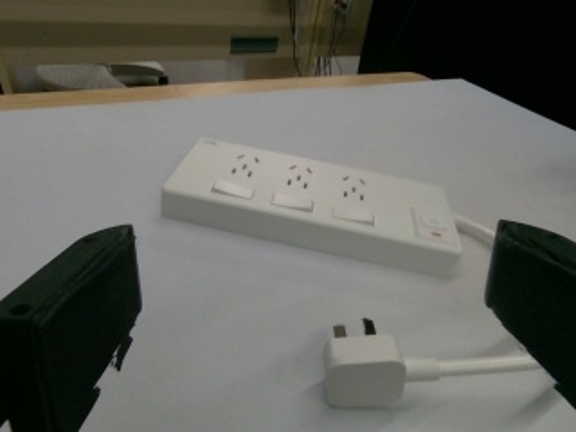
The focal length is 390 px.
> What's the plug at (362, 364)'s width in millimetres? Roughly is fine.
35
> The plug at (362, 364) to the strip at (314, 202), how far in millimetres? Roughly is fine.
134
